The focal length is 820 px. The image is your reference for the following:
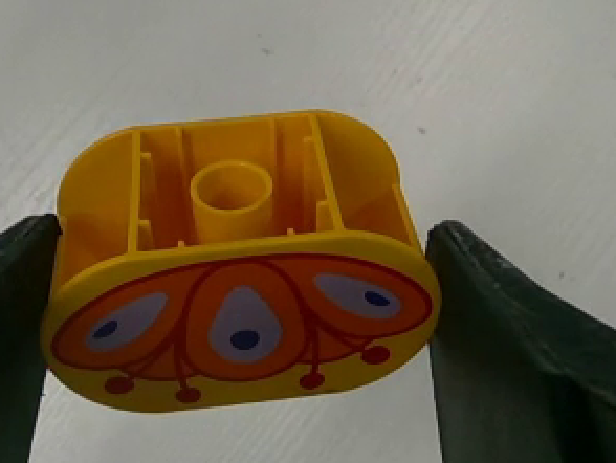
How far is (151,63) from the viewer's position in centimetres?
31.9

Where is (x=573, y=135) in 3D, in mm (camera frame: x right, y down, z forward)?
(100, -37, 313)

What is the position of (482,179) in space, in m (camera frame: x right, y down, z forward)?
(0.065, -0.020, 0.311)

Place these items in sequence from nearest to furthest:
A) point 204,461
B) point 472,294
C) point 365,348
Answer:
point 472,294 < point 365,348 < point 204,461

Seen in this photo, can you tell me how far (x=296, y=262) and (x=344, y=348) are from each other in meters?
0.023

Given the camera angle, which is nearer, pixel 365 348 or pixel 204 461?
pixel 365 348

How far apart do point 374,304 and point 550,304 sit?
2.9 centimetres

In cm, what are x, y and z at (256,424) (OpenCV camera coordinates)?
(-1.9, 6.9, 30.3)

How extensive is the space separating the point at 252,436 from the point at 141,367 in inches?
7.16

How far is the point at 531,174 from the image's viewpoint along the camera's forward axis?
0.311 metres

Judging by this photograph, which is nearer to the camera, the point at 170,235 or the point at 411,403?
the point at 170,235

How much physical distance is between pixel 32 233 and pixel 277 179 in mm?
42

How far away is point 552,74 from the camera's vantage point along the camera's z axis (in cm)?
31.5

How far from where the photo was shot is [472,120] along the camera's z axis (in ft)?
1.030

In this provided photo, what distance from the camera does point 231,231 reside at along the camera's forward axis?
0.400 feet

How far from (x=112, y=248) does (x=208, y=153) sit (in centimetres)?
2.2

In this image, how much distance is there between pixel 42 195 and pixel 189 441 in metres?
0.108

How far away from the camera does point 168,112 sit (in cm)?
31.7

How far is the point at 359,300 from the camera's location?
12.5 centimetres

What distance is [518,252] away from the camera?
1.012 feet

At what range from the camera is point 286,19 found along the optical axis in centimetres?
32.0

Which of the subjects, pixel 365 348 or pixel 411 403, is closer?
pixel 365 348

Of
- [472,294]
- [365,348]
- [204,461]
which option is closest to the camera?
[472,294]
